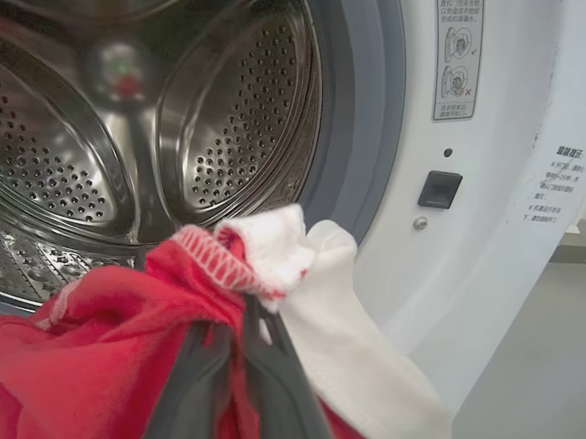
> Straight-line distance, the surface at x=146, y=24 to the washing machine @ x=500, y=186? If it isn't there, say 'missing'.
0.44 m
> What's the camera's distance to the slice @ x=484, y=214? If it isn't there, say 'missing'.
missing
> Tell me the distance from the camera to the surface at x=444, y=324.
0.26 m
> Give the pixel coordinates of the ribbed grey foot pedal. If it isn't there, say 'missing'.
missing
